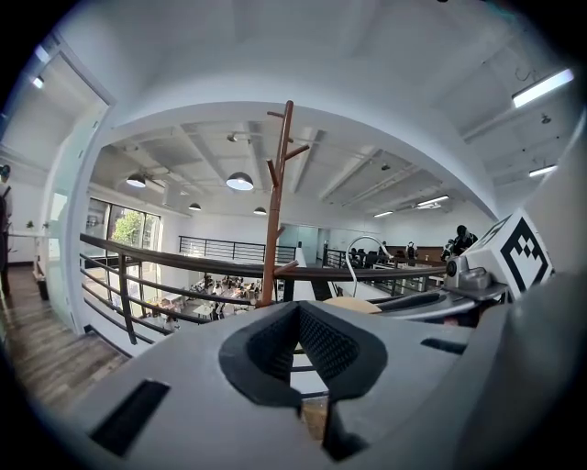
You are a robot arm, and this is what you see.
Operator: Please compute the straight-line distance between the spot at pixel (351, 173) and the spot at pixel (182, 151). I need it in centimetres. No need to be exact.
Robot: About 526 centimetres, straight-line.
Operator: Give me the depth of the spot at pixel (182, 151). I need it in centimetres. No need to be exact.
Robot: It's 302 centimetres away.
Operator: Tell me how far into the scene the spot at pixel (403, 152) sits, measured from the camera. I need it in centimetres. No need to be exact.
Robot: It's roughly 114 centimetres from the lens.
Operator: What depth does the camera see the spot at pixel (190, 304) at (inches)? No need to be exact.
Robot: That's 185 inches.
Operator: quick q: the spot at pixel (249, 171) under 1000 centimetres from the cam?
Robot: yep
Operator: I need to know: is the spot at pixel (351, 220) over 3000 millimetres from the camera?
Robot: yep
